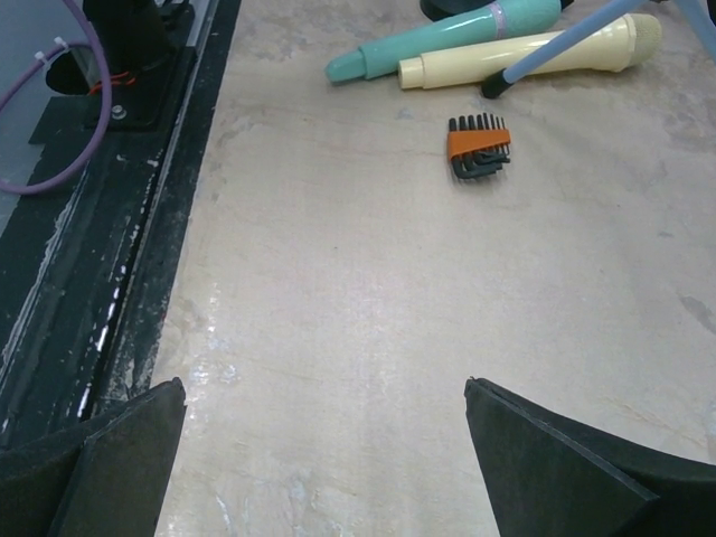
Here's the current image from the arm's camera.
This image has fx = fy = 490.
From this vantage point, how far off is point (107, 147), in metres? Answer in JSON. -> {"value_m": 0.429}
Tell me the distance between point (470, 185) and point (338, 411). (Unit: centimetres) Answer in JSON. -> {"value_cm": 21.4}
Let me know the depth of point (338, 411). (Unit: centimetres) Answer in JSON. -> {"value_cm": 30.7}
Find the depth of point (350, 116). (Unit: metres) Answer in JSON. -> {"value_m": 0.452}
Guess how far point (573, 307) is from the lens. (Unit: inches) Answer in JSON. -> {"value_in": 13.6}
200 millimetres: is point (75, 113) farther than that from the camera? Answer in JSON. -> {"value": true}
